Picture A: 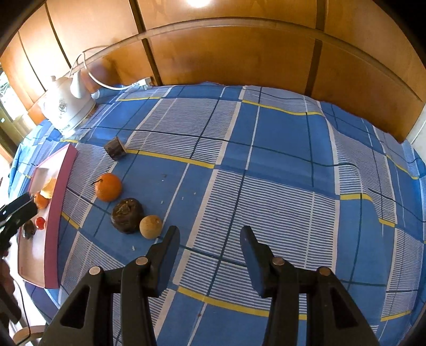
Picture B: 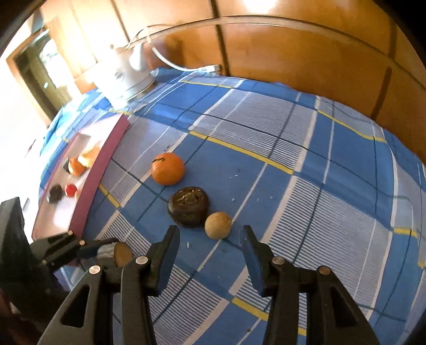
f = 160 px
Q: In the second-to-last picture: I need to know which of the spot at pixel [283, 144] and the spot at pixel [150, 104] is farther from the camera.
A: the spot at pixel [150, 104]
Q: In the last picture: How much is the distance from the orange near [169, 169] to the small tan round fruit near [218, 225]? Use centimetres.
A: 8.7 cm
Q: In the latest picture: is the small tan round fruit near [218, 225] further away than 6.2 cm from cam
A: yes
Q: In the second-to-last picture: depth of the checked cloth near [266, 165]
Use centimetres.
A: 20.8 cm
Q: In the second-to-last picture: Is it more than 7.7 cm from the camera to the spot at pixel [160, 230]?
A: yes
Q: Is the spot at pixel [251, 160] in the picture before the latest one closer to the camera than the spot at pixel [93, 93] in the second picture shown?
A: yes
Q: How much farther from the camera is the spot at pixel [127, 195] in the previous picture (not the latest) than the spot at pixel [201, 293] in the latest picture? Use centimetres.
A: 7.9 cm
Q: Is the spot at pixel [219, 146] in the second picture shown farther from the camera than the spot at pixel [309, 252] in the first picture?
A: yes
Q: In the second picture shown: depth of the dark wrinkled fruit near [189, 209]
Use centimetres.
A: 16.1 cm
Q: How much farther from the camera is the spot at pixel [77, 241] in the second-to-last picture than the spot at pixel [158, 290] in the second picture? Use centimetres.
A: 12.0 cm
